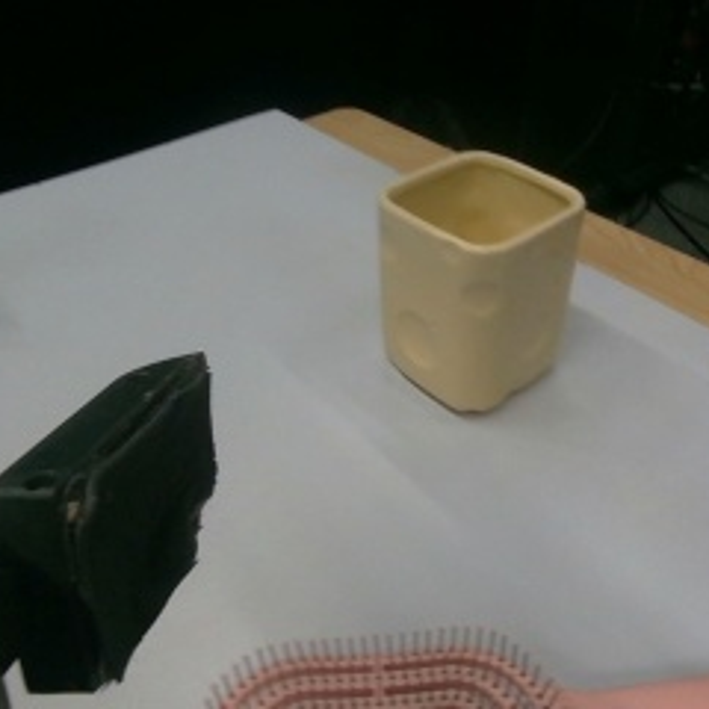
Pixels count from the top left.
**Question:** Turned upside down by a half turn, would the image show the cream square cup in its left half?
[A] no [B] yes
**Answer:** [B] yes

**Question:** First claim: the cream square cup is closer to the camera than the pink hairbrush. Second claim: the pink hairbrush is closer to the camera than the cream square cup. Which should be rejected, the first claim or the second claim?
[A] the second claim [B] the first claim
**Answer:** [B] the first claim

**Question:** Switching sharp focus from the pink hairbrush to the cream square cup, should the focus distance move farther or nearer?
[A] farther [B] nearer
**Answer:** [A] farther

